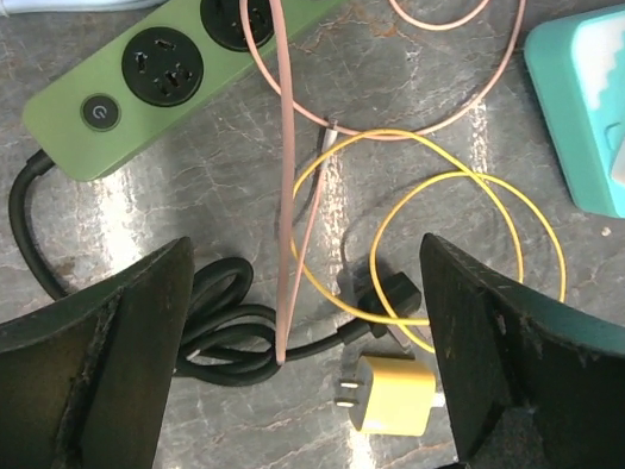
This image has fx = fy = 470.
**In 3D, how far are the fingertips from the green power strip at (235, 18)? Reply in plain English.**
The separation between the fingertips and the green power strip at (235, 18) measures 12.7 cm.

